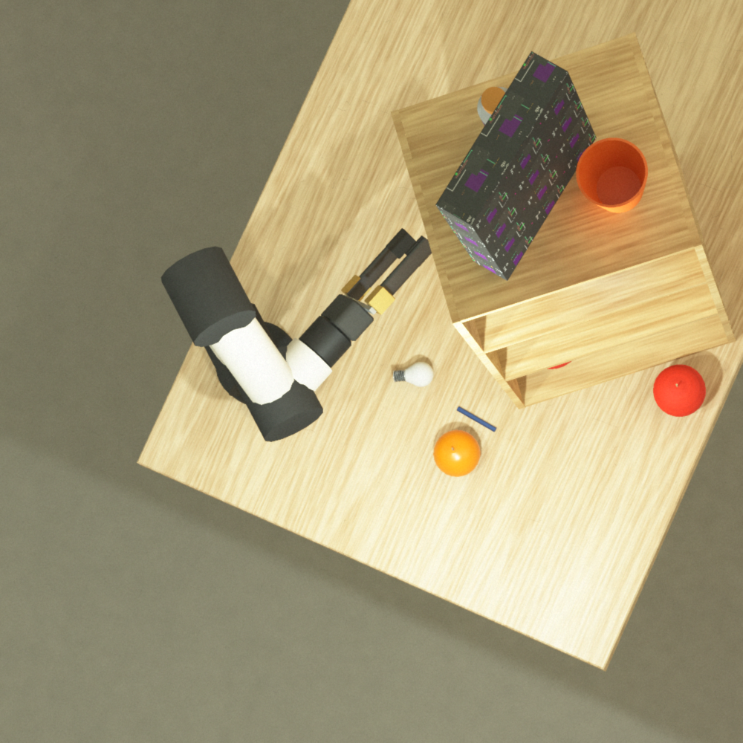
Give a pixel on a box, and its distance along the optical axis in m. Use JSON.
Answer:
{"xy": [518, 166], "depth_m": 3.442}

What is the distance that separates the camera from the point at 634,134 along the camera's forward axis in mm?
3676

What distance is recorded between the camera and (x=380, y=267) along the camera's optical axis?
163.51 inches

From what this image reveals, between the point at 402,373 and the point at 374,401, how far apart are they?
0.059 m

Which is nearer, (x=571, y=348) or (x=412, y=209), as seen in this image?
(x=571, y=348)

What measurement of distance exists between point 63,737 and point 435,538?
44.77 inches

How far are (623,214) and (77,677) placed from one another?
1.794 metres

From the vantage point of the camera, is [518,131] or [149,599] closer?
[518,131]

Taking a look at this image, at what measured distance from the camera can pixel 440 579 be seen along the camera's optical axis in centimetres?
420.1

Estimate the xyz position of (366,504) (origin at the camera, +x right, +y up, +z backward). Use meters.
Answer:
(-0.007, -0.181, -4.239)

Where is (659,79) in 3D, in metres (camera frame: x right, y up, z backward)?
(0.394, 0.400, -4.277)

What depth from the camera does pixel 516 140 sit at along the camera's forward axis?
340.9 centimetres

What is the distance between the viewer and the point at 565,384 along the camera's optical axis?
165.78 inches

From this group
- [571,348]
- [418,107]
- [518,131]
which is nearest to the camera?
[518,131]

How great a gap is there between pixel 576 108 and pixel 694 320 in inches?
21.95

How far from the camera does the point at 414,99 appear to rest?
4335mm

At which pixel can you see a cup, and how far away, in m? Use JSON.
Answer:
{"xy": [612, 174], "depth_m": 3.668}

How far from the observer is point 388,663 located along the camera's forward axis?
16.521 ft

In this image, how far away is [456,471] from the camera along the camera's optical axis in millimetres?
4179
